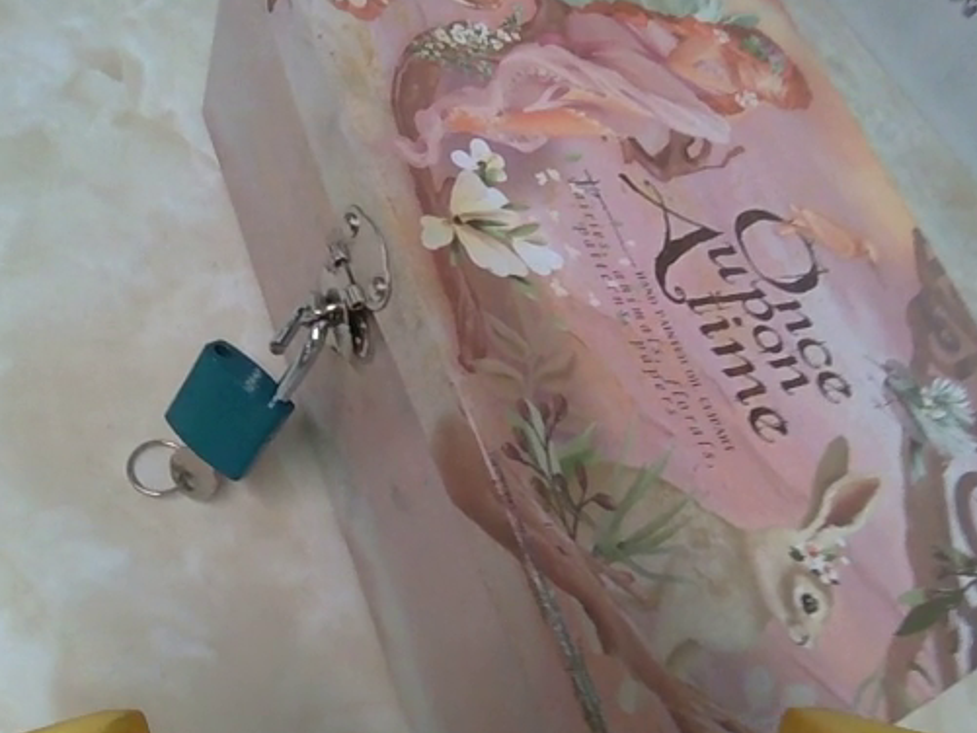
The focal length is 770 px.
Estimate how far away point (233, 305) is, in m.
0.224
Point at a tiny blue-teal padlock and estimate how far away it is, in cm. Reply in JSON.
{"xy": [229, 410], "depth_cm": 17.6}
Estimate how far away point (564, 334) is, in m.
0.156
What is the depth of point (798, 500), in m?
0.165
